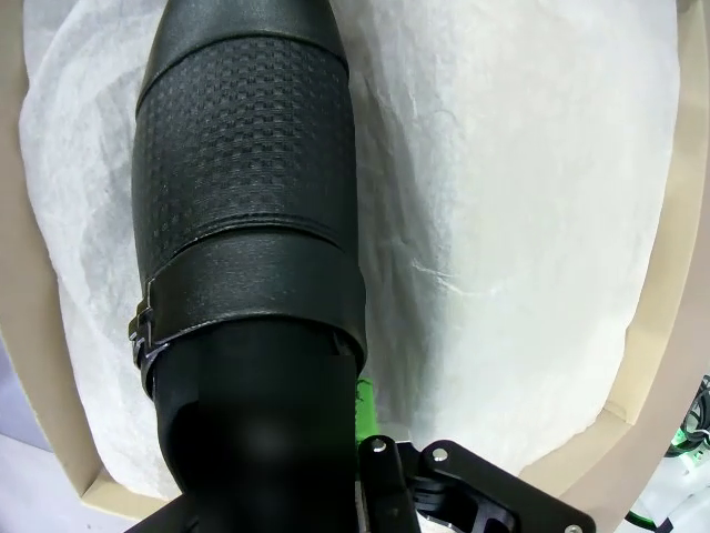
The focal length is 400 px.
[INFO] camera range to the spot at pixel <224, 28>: 9.1 cm.
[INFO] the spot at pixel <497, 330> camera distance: 16.6 cm.
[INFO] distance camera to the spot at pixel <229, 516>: 7.5 cm.
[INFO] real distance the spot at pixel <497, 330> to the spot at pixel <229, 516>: 13.1 cm.
